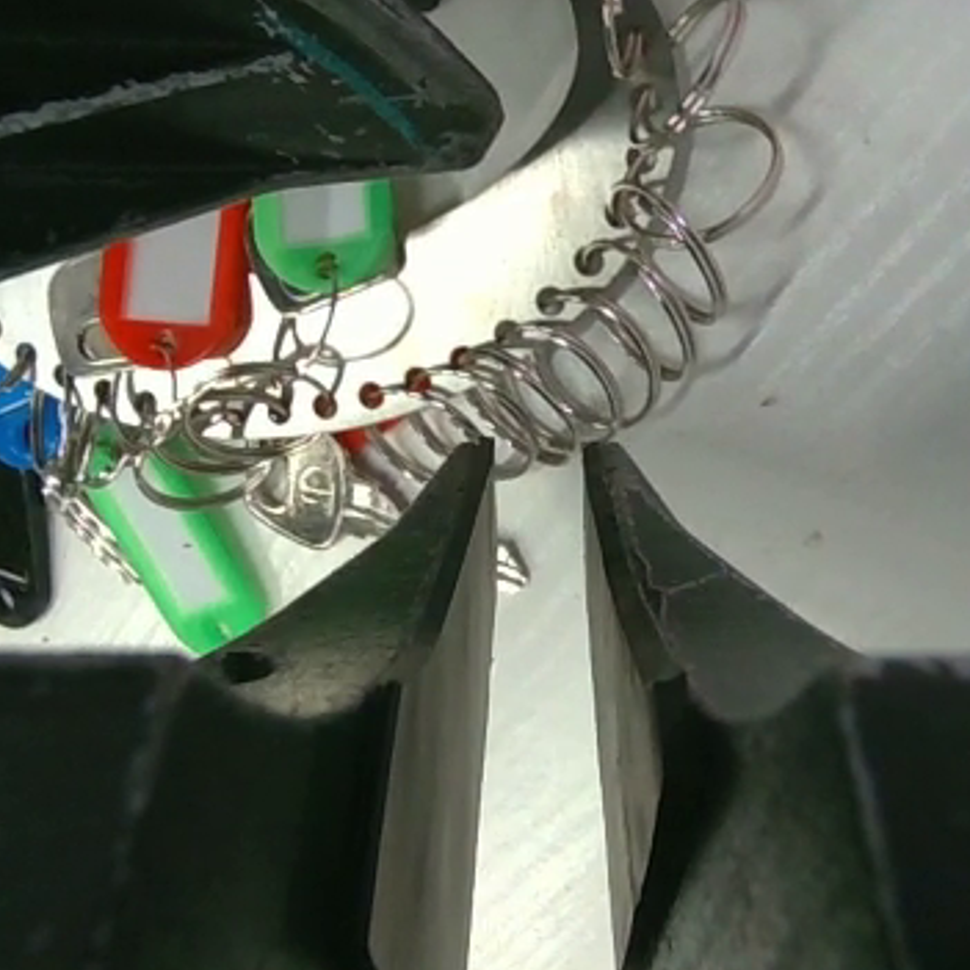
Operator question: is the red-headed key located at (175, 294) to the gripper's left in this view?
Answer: yes
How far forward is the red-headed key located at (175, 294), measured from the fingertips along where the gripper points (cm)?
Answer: 3.4 cm from the fingertips.
